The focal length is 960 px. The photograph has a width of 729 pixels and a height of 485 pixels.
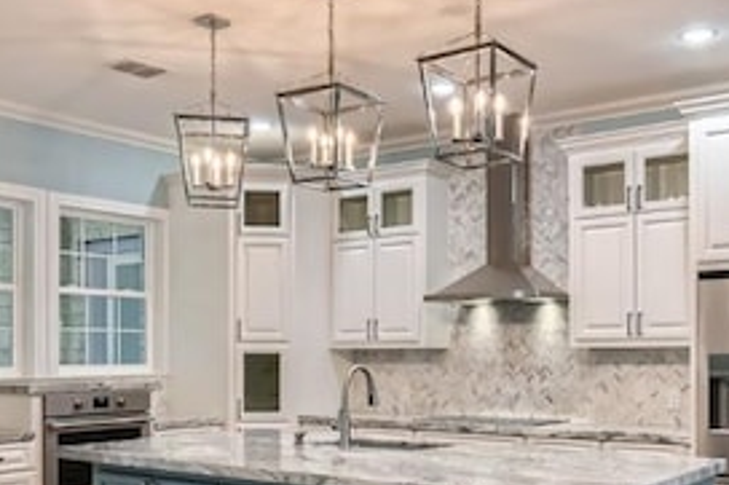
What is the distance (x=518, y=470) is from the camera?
3.30 meters

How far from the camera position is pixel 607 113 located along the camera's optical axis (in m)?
5.96

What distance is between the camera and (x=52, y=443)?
5588 millimetres

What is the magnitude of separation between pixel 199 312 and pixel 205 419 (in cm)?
75

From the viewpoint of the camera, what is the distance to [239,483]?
377cm

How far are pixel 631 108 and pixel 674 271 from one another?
1184 millimetres

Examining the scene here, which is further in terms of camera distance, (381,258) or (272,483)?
(381,258)

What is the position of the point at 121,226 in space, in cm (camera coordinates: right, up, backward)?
(-167, 9, -685)

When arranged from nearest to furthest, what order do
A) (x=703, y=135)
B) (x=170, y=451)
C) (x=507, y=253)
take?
(x=170, y=451) < (x=703, y=135) < (x=507, y=253)

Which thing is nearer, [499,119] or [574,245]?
[499,119]

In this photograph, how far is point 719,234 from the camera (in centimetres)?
486

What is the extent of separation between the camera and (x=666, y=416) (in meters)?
5.50

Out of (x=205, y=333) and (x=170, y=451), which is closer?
(x=170, y=451)

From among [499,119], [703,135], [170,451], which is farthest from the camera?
[703,135]

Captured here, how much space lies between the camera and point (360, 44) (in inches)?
194

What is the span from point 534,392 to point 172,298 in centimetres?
265

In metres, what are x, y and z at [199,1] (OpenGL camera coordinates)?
(-0.70, 1.03, -4.39)

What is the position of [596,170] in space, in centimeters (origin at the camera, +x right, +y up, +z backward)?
(135, 41, -561)

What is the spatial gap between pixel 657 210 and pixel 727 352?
0.92 metres

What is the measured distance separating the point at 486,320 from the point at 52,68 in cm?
299

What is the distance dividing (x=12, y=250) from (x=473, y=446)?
11.2 feet

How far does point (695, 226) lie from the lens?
16.2 feet

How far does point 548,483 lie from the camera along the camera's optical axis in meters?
2.98
